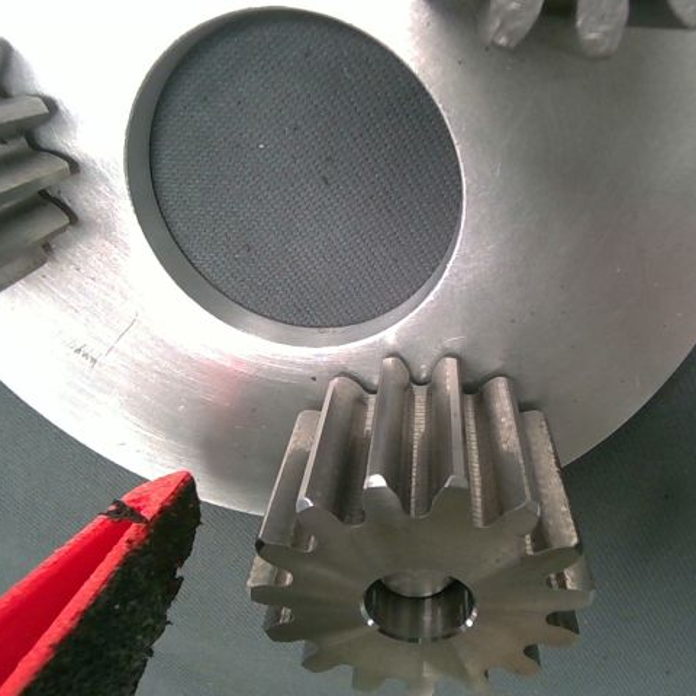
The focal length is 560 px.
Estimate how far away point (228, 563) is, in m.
0.132
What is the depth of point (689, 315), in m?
0.090
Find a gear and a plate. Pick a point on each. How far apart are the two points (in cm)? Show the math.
Gear: at (422, 557), depth ≈ 7.5 cm
Plate: at (627, 263), depth ≈ 8.5 cm
Difference across the image ≈ 5.2 cm
Depth difference = 8.5 − 7.5 = 1.0 cm
Straight-line distance = √(difference across the image² + depth difference²) = √(5.2² + 1.0²) = 5.3 cm
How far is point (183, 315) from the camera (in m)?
0.094
